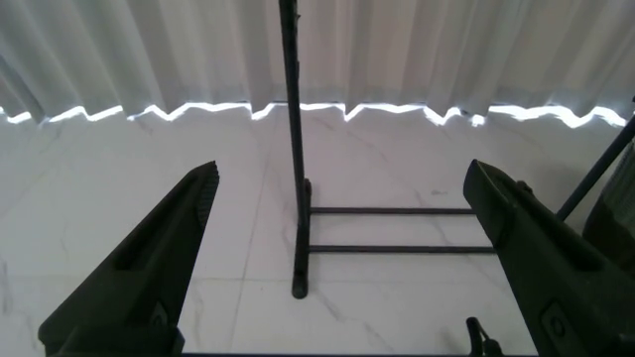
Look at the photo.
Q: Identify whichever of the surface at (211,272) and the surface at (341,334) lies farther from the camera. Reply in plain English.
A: Farther: the surface at (211,272)
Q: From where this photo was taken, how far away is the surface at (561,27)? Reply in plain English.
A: The camera is 1.21 m from the surface at (561,27).
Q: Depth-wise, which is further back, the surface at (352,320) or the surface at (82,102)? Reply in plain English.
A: The surface at (82,102) is further away.
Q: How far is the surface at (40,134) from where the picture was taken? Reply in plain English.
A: The camera is 1.32 m from the surface at (40,134).
